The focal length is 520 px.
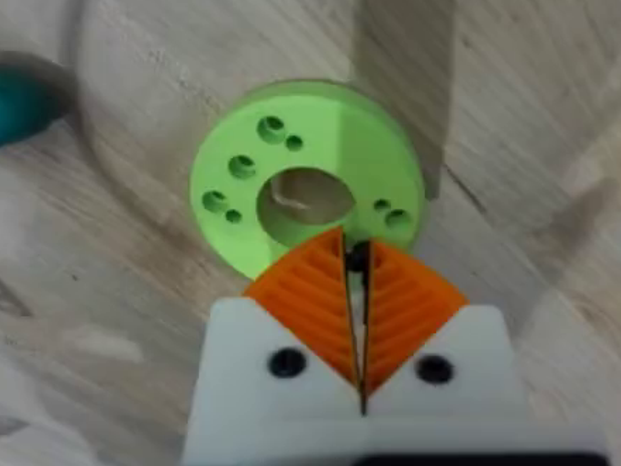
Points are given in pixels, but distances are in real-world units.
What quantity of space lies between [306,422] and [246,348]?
34 millimetres

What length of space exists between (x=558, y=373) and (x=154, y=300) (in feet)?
0.679

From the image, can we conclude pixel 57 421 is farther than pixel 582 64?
Yes

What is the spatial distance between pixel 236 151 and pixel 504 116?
0.321ft

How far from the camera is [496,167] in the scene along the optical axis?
197mm

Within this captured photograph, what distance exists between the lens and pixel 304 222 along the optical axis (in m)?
0.204

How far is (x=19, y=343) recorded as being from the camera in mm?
285

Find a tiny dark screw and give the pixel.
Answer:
[352, 259]

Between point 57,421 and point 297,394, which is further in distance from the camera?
point 57,421

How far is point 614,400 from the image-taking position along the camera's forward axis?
26.6cm

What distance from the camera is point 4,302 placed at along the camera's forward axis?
268mm

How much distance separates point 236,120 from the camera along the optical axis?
6.98 inches

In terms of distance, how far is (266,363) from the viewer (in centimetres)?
14.4

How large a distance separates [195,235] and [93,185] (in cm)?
4.5

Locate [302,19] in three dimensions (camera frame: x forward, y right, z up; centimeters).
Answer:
(17.4, -0.2, 7.2)

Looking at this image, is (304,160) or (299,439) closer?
(299,439)

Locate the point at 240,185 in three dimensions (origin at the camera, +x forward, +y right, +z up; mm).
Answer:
(185, -24, 17)

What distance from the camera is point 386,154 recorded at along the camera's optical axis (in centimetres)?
17.6
